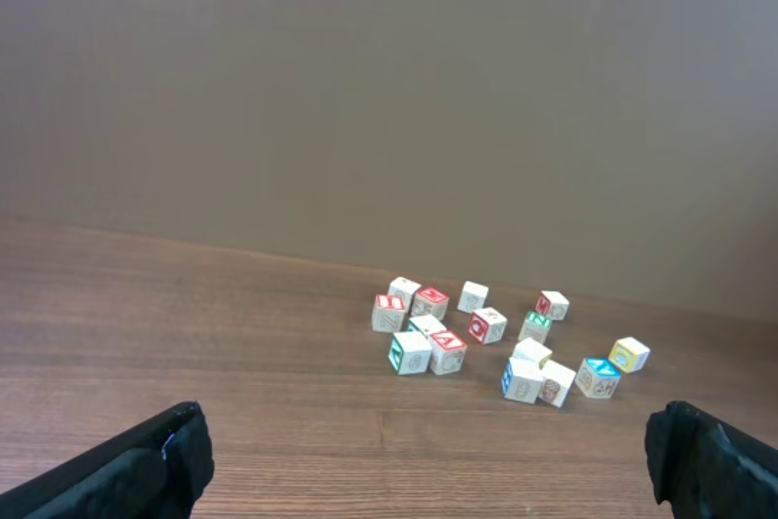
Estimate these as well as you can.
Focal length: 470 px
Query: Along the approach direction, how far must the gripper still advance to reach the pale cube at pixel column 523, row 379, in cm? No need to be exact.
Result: 28 cm
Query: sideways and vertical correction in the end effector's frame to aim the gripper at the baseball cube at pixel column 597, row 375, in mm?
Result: right 166 mm, down 245 mm
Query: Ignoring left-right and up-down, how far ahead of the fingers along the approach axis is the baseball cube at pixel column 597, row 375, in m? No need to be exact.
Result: 0.31 m
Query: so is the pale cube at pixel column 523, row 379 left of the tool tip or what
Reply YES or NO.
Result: NO
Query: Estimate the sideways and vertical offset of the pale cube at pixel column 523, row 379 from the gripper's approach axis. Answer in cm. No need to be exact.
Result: right 8 cm, down 23 cm
